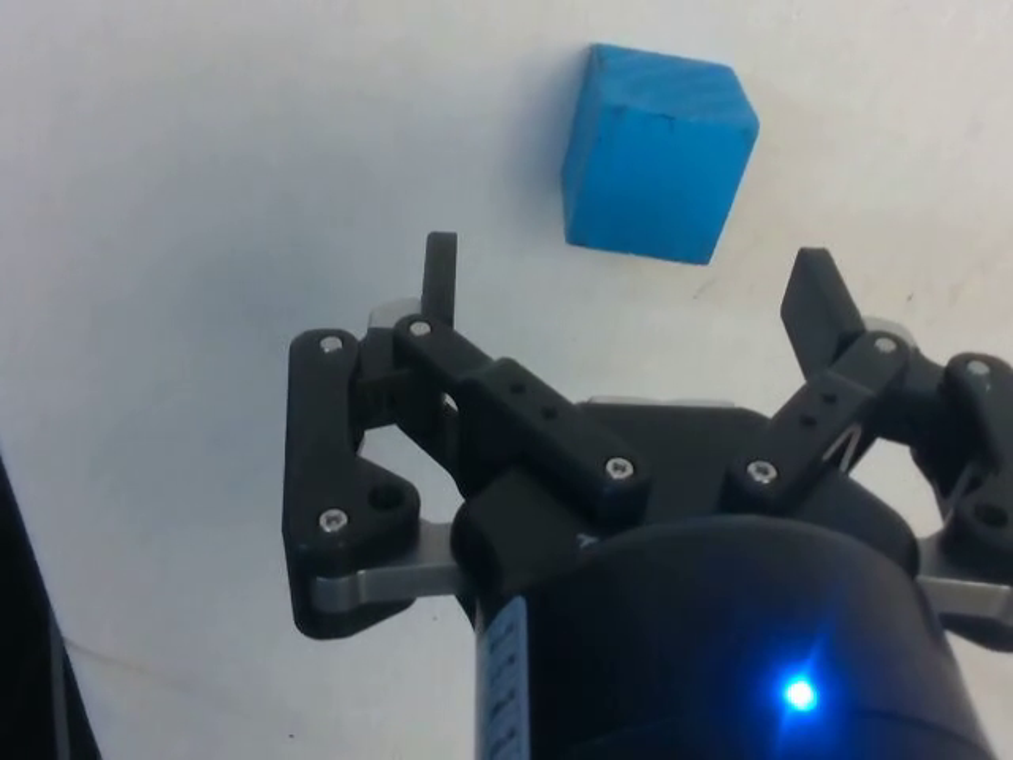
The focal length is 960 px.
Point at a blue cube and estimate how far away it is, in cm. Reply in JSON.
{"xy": [667, 125], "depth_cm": 29.1}
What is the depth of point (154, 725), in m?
0.59
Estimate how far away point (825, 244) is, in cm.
37.3
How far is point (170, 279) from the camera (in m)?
0.39
